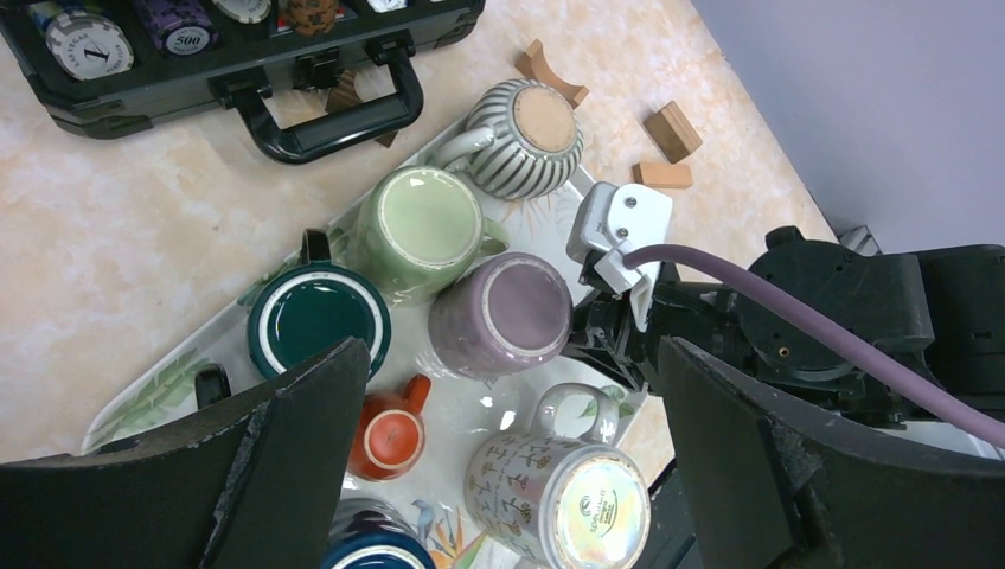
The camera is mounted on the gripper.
Operator: In standard pixel coordinates, does the dark green mug at (319,305) have a larger x-coordinate than the purple mug at (500,314)?
Robot: no
Operator: Turn the image a quarter turn counterclockwise. Which of the blue mug at (371,536) or the dark green mug at (319,305) would then be further left?
Robot: the dark green mug
Operator: After turning this image 90 degrees to the right, is the dark green mug at (319,305) in the bottom or top half?
Robot: top
Operator: In pixel coordinates where y counts downward from the top row, which of the dark green mug at (319,305) or the blue mug at (371,536) has the larger y value?
Robot: the blue mug
